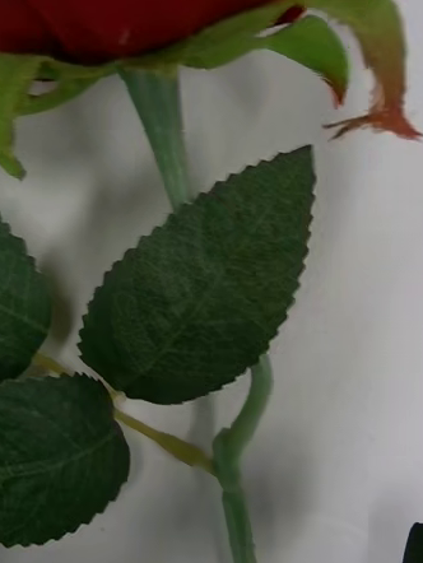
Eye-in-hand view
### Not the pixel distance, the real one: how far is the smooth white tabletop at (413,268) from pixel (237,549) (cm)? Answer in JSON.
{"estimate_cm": 8.2}

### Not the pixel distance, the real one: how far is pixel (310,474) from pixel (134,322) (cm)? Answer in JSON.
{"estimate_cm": 6.7}

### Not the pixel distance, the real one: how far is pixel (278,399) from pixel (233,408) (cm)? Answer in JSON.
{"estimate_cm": 1.1}

